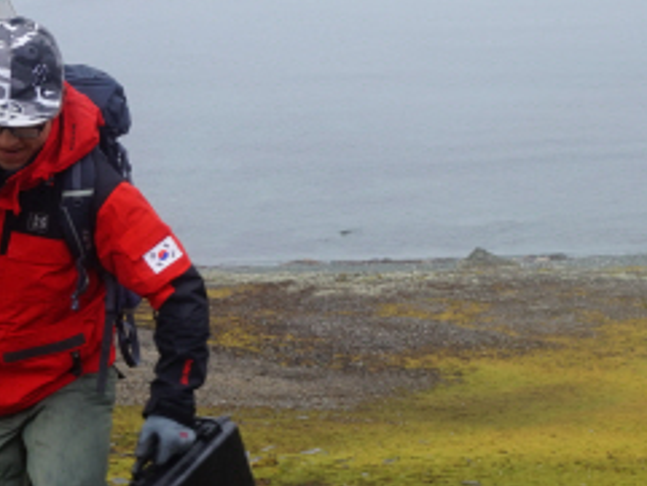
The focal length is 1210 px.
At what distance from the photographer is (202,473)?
224 inches

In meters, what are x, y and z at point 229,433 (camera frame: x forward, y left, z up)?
(5.84, 0.43, -0.90)

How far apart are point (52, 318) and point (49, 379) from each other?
30 centimetres

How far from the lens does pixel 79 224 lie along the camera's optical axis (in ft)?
18.3

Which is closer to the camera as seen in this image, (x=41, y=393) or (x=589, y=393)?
(x=41, y=393)

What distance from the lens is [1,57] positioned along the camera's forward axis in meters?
5.34

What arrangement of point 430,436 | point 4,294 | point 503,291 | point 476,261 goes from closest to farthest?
point 4,294, point 430,436, point 503,291, point 476,261

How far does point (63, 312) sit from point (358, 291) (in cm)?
4138

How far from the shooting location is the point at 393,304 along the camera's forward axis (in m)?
44.3

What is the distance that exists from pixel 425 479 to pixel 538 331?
24.6m

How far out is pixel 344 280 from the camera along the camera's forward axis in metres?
52.7

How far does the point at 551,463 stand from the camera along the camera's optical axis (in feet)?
54.4

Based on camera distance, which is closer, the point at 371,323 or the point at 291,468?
the point at 291,468

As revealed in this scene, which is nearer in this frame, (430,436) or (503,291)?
(430,436)

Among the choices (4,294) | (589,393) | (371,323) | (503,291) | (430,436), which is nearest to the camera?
(4,294)

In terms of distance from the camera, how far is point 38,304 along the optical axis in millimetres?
5689

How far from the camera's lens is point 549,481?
15.2 metres

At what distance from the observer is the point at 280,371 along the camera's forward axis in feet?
96.3

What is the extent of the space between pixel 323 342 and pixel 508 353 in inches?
206

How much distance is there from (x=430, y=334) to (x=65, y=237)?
31627 millimetres

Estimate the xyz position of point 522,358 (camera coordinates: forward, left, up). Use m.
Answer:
(32.94, -5.46, -3.18)

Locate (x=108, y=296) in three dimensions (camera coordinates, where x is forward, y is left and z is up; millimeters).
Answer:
(5804, 979, -252)

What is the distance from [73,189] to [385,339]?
30.2 metres
